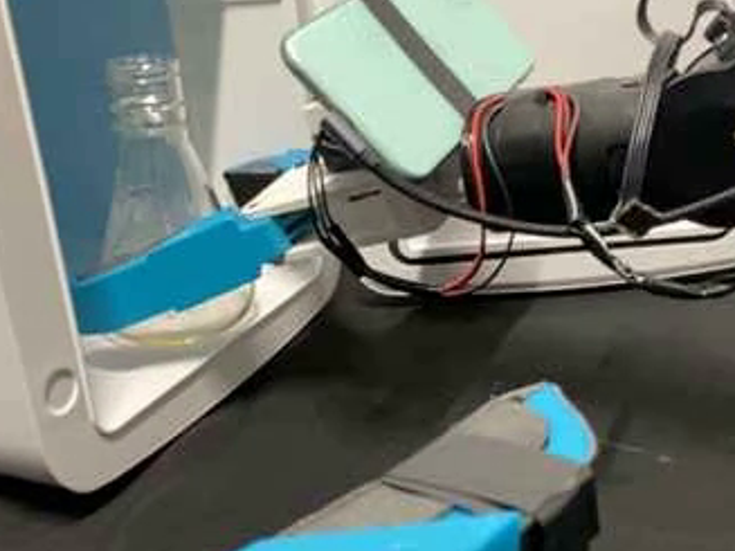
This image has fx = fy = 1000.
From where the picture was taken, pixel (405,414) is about 47.2 centimetres away.
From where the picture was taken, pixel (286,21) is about 54.1 centimetres away.
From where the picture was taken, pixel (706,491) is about 39.7 centimetres away.
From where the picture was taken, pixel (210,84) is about 56.8 centimetres away.
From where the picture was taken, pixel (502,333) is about 54.9 centimetres away.
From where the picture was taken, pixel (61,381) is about 39.2 centimetres away.
